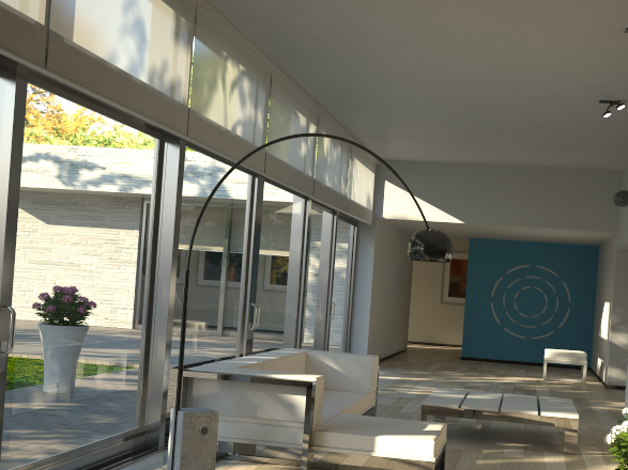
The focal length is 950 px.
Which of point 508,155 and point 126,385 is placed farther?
point 508,155

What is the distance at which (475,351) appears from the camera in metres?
16.7

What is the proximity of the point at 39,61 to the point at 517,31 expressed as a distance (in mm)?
3501

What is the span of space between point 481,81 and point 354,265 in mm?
5818

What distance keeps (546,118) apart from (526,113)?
0.27 m

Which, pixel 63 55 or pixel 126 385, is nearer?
pixel 63 55

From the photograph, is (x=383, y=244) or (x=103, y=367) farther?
(x=383, y=244)

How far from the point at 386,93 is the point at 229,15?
102 inches

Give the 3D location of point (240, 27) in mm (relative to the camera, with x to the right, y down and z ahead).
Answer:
(-544, -1546, 7214)

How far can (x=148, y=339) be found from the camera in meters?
6.33

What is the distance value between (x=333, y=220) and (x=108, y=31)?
22.5 ft

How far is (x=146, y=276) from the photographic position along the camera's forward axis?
627cm

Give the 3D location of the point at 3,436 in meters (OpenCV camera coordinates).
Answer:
(-1.50, 0.98, 4.67)

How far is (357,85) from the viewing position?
893cm

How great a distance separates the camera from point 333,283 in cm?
1192

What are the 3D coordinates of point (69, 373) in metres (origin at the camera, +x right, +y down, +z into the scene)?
(-1.35, 0.77, 5.30)

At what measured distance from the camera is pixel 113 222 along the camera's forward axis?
5761mm

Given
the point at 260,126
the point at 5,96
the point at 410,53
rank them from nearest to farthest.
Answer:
the point at 5,96 < the point at 410,53 < the point at 260,126

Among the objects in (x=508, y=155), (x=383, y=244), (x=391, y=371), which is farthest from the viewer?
(x=383, y=244)

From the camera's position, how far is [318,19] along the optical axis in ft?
22.4

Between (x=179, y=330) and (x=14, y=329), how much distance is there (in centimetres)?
217

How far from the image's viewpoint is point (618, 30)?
6427 millimetres

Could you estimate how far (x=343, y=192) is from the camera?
1165cm
